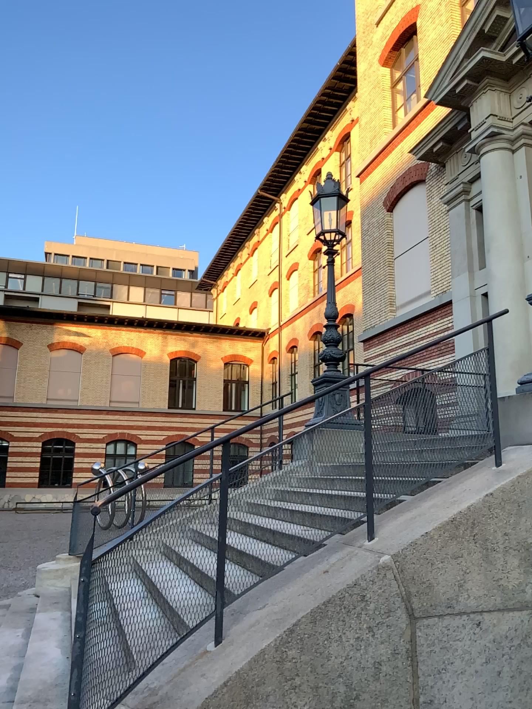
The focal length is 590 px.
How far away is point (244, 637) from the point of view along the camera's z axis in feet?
9.25

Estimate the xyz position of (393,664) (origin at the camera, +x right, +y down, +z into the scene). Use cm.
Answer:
(66, 163, 302)

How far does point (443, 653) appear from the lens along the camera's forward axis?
10.3ft

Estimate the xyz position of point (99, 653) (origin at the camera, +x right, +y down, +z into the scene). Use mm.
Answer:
(-653, 1214, 2330)

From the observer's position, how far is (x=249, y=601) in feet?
10.3

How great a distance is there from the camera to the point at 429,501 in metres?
3.58

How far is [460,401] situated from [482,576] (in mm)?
1113

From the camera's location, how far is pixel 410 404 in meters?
3.74

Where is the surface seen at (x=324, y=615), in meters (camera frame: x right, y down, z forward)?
(0.29, 1.32, 2.91)

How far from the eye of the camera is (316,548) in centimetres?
340

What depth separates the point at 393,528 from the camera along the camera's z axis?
3.38 m

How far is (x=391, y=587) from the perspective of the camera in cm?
311

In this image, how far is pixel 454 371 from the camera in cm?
394

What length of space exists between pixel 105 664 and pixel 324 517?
55.2 inches
